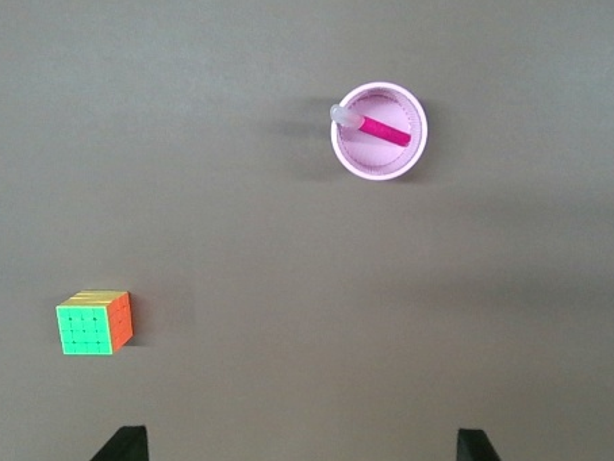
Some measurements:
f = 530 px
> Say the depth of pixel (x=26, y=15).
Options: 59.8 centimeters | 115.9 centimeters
59.8 centimeters
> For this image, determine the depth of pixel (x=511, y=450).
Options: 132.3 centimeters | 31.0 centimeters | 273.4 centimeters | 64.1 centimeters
64.1 centimeters
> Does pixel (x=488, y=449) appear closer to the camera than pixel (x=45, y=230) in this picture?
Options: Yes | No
Yes
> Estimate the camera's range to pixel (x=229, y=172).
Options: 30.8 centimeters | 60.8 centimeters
60.8 centimeters
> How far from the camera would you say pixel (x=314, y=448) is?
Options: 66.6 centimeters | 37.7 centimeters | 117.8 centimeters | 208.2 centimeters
66.6 centimeters
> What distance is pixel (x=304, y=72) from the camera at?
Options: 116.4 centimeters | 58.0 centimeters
58.0 centimeters
